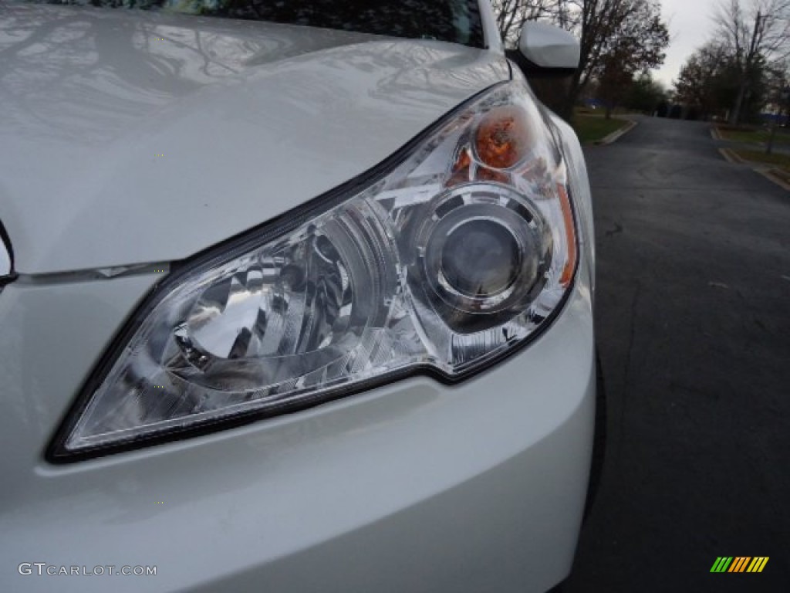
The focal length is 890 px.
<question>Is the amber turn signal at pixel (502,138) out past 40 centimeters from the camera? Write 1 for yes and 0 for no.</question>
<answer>1</answer>
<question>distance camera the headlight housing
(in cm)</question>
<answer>79.1 centimeters, roughly.</answer>
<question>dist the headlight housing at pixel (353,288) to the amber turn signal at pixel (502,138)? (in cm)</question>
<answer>Just about 21.0 centimeters.</answer>
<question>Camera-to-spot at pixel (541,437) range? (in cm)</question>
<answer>Approximately 77.4 centimeters.</answer>
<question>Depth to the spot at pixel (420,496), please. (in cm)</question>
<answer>It's roughly 74.2 centimeters from the lens.</answer>
